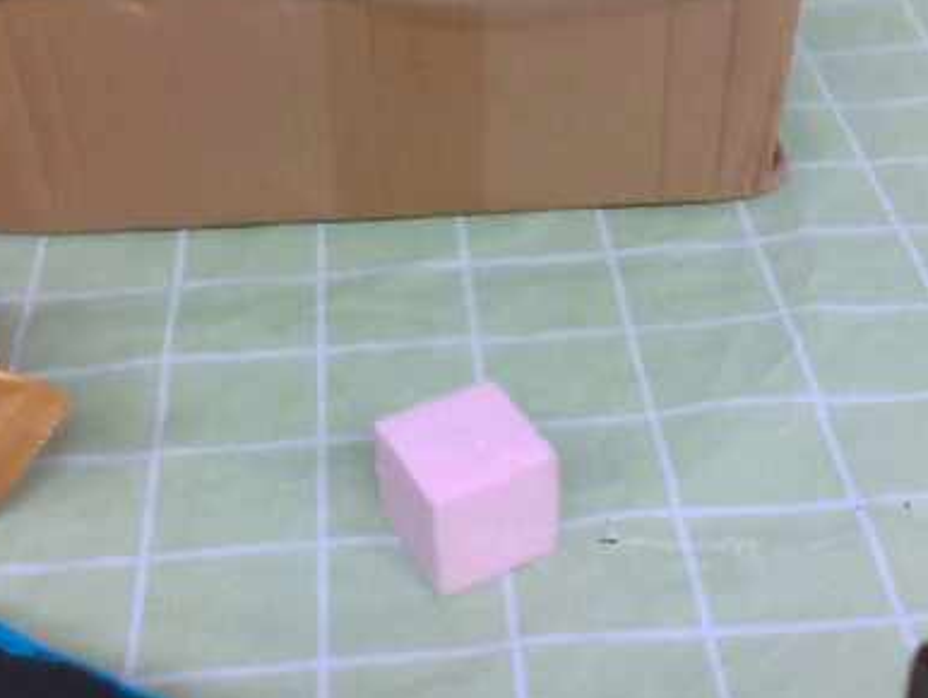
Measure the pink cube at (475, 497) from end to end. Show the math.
True span ≈ 4.9 cm
Edge pixels: (438, 399), (504, 572)
Apparent span = √((504 − 438)² + (572 − 399)²) = 185 px
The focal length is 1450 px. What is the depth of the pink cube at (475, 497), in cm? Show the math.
Distance = focal length × true span ÷ apparent span = 1450 × 4.9 ÷ 185 = 38.4 cm
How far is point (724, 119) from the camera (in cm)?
49.4
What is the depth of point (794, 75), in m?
0.592
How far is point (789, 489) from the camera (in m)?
0.411
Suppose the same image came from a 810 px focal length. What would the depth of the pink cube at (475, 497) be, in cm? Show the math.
Distance = focal length × true span ÷ apparent span = 810 × 4.9 ÷ 185 = 21.5 cm
